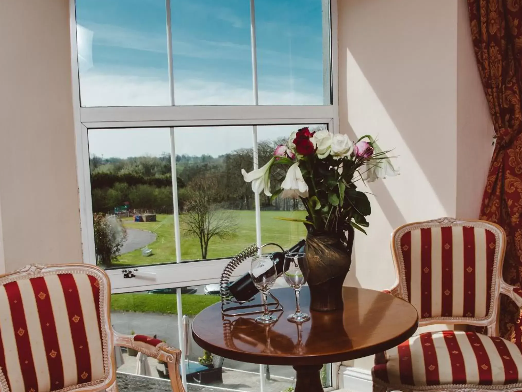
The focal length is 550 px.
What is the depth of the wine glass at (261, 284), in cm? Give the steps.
Endpoints: (260, 254), (269, 323)
Real span: about 25.0 cm
Span in the image = sqrt((269 - 260)^2 + (323 - 254)^2) = 70 px
Depth = focal length * real span / span in the image = 550 * 25.0 / 70 = 196.4 cm
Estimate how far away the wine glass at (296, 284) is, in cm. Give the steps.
Endpoints: (293, 252), (298, 323)
Real span: about 25.7 cm
Span in the image = sqrt((298 - 293)^2 + (323 - 252)^2) = 71 px
Depth = focal length * real span / span in the image = 550 * 25.7 / 71 = 199.1 cm
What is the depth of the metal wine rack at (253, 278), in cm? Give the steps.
Endpoints: (268, 243), (268, 322)
Real span: about 31.3 cm
Span in the image = 322 - 243 = 79 px
Depth = focal length * real span / span in the image = 550 * 31.3 / 79 = 217.9 cm
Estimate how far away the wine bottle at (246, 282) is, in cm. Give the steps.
Endpoints: (231, 297), (305, 241)
Real span: about 34.6 cm
Span in the image = sqrt((305 - 231)^2 + (297 - 241)^2) = 93 px
Depth = focal length * real span / span in the image = 550 * 34.6 / 93 = 204.6 cm
